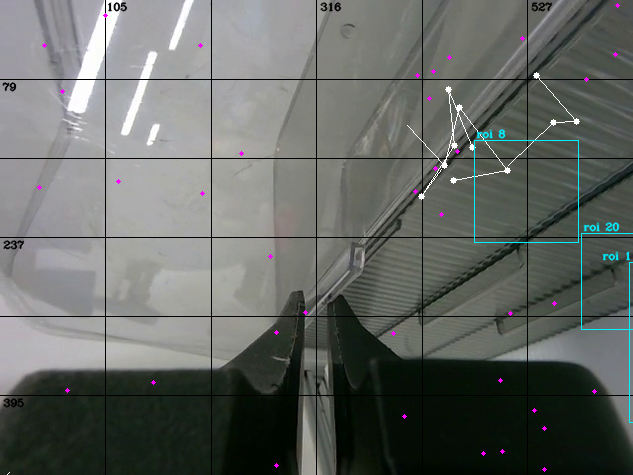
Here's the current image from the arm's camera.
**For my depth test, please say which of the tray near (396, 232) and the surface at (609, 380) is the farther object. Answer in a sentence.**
Comparing the tray near (396, 232) with the surface at (609, 380), the object at greater depth is the surface at (609, 380).

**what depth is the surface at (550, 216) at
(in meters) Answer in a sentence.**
Seen from the camera, the surface at (550, 216) lies at a depth of 0.138 metres.

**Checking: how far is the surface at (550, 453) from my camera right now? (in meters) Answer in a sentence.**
The image puts the surface at (550, 453) at a depth of 0.030 metres.

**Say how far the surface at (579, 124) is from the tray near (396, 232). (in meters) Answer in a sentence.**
The surface at (579, 124) and the tray near (396, 232) are 0.061 metres apart.

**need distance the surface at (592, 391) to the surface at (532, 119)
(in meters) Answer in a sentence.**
The estimated distance from the surface at (532, 119) to the surface at (592, 391) is 0.090 metres.

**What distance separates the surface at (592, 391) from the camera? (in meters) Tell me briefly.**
The surface at (592, 391) sits 0.033 metres from the camera.

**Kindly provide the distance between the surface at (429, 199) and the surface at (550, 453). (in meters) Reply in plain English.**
Straight-line distance, the surface at (429, 199) to the surface at (550, 453): 0.099 metres.

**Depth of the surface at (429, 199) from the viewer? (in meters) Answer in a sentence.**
Along the camera's viewing axis, the surface at (429, 199) is 0.123 metres out.

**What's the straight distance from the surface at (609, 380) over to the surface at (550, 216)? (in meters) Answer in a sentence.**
A straight line from the surface at (609, 380) to the surface at (550, 216) would be 0.129 metres long.

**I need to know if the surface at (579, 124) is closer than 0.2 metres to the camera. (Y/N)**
Y.

